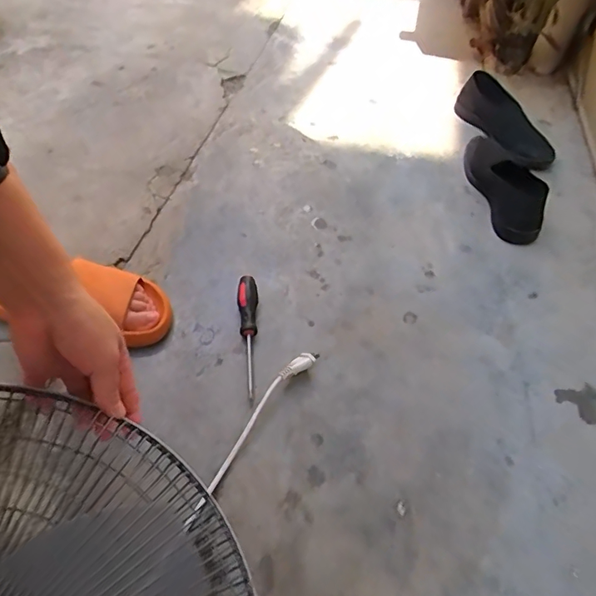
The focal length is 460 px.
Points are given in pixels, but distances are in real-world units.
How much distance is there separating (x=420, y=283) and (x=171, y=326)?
0.387 meters

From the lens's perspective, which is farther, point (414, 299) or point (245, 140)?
point (245, 140)

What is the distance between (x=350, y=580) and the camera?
0.476 metres

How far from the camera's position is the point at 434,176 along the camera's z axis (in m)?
0.919

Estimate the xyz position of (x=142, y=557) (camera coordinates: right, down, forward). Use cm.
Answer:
(-13.0, 21.7, 38.8)

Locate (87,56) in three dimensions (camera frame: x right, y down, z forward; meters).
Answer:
(-0.541, -0.623, 1.195)

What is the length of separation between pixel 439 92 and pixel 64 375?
104.0cm

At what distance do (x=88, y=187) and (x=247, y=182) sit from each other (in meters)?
0.285

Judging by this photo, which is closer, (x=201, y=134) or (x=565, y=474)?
(x=565, y=474)

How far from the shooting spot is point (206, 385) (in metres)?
0.603

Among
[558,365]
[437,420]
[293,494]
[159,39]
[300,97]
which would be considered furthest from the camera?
[159,39]

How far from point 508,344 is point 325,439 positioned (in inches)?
12.12

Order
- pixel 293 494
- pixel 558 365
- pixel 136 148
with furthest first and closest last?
1. pixel 136 148
2. pixel 558 365
3. pixel 293 494

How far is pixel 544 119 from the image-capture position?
40.98 inches

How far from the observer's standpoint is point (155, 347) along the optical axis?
645mm

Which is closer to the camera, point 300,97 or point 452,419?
point 452,419

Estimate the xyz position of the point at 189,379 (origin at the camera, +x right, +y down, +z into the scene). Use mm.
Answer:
(-142, 106, 608)

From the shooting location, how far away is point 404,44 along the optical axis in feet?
4.171

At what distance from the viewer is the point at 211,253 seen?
29.81 inches

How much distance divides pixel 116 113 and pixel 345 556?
969 millimetres

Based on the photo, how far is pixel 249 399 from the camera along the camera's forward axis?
595mm

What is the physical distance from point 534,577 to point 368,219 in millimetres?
563

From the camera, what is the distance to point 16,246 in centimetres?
32.7
